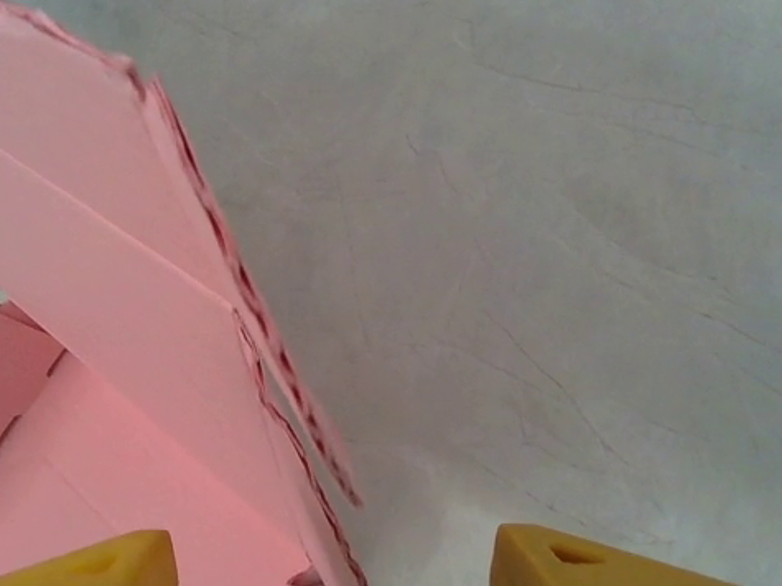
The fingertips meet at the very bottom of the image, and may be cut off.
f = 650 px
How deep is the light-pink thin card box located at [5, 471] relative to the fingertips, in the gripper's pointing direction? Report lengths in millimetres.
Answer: 137
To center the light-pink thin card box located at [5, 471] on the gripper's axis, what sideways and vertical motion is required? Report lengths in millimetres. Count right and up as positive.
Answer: (-129, -96)
